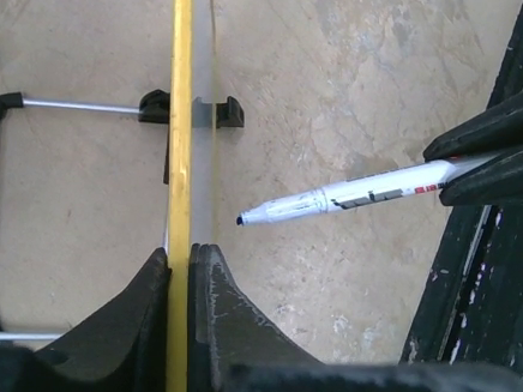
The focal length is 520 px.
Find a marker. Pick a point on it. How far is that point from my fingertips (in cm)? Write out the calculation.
Where the fingertips would meet: pixel (188, 254), depth ≈ 14.8 cm
Marker: pixel (415, 180), depth ≈ 17.6 cm
Forward = object depth - fingertip depth = 17.6 - 14.8 = 2.8 cm
Right of the fingertips ≈ 7.6 cm
Down from the fingertips ≈ -2.1 cm
Distance = sqrt(forward^2 + right^2 + down^2) = sqrt(2.8^2 + 7.6^2 + (-2.1)^2) = 8.4 cm
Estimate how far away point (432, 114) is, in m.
0.42
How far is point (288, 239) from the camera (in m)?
0.37
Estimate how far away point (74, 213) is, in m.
0.34
